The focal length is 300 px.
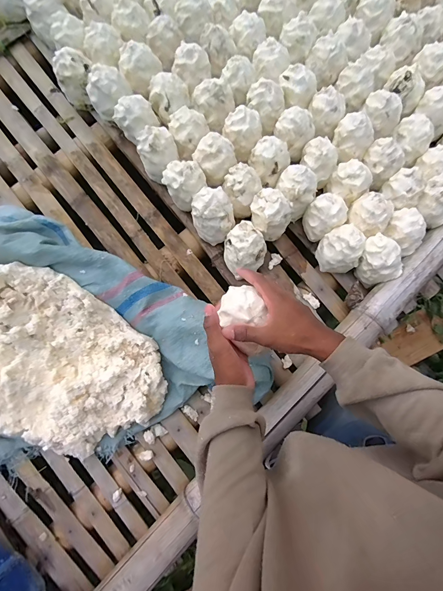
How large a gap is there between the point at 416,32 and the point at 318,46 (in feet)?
0.749

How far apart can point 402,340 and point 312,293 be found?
0.975m

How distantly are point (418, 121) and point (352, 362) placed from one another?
0.583 meters

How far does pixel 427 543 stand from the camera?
0.660ft

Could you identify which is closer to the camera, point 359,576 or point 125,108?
point 359,576

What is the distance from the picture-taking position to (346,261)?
0.610 m

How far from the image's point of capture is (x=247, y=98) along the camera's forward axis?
67.0 centimetres

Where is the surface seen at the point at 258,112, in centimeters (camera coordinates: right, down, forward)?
(8.1, -39.5, 66.9)

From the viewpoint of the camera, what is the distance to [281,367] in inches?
25.35

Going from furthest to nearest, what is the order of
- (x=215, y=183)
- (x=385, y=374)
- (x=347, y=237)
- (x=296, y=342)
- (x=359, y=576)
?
(x=215, y=183)
(x=347, y=237)
(x=296, y=342)
(x=385, y=374)
(x=359, y=576)

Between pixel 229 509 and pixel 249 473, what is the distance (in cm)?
4.3

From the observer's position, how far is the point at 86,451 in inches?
22.57

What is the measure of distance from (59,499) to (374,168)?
946 mm

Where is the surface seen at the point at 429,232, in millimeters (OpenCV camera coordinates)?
(447, -135, 641)

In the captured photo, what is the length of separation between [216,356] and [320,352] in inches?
5.26

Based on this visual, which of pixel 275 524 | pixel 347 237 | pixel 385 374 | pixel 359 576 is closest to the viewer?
pixel 359 576

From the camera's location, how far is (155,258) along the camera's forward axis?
68.9 centimetres

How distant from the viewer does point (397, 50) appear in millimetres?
693

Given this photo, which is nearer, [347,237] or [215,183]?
[347,237]

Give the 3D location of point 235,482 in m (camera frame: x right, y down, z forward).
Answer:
(0.017, 0.218, 0.342)

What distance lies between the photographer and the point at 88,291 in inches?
24.05

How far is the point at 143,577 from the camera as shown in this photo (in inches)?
20.24
